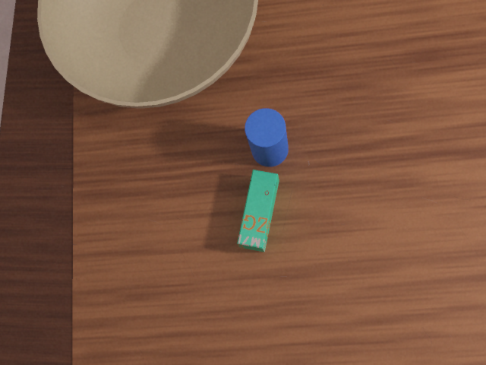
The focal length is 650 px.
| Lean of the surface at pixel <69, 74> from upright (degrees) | 19° |
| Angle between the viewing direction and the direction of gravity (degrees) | 15° |
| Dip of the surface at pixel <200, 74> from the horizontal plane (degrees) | 38° |
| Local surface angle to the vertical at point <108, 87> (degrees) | 44° |
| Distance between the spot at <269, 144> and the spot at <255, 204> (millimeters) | 52 mm |
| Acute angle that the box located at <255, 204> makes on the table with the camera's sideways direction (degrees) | 78° |
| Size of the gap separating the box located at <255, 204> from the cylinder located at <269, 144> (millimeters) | 9 mm |
